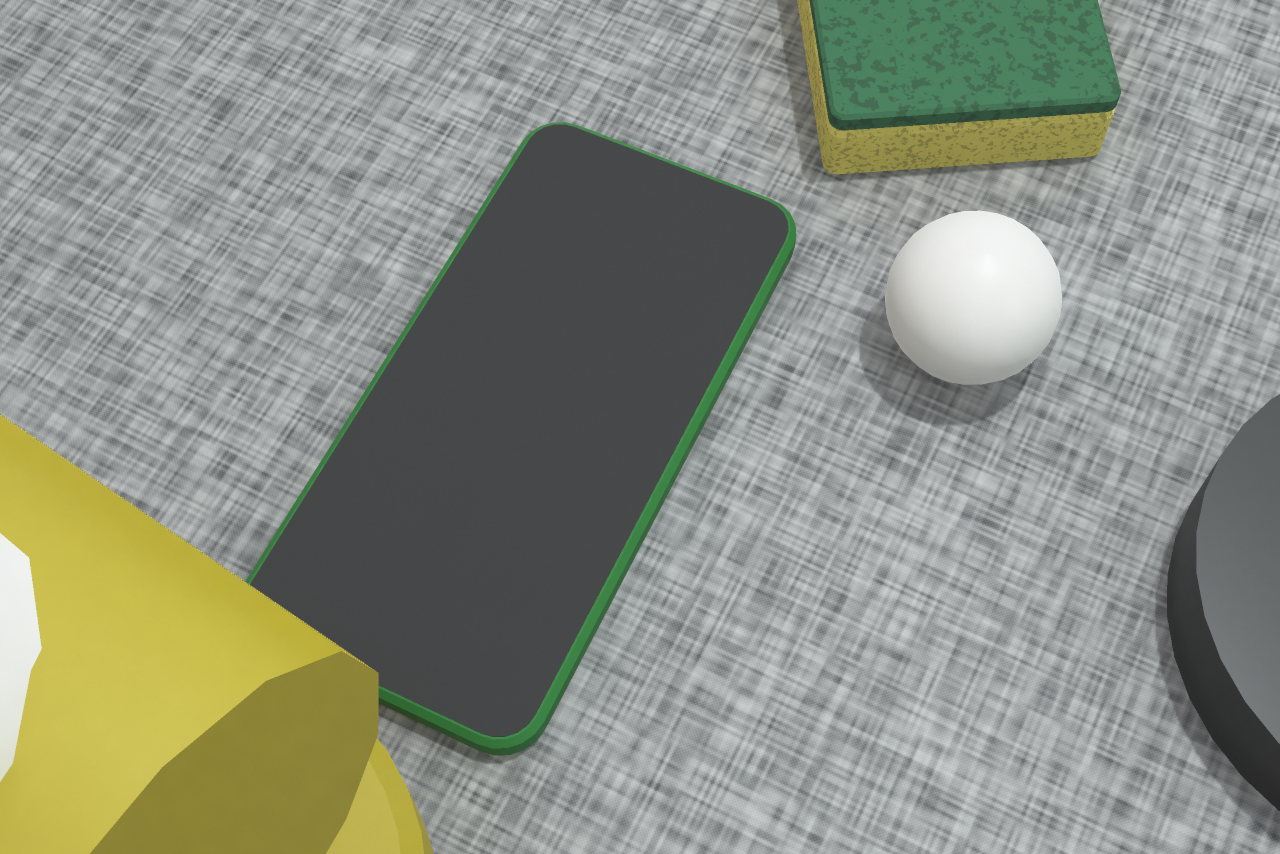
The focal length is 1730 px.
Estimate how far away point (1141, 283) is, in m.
0.42
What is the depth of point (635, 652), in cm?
37.9
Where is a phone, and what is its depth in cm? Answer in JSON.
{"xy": [527, 431], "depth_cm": 39.5}
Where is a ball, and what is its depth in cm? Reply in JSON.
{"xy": [973, 297], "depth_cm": 37.7}
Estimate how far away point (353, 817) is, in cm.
32.7
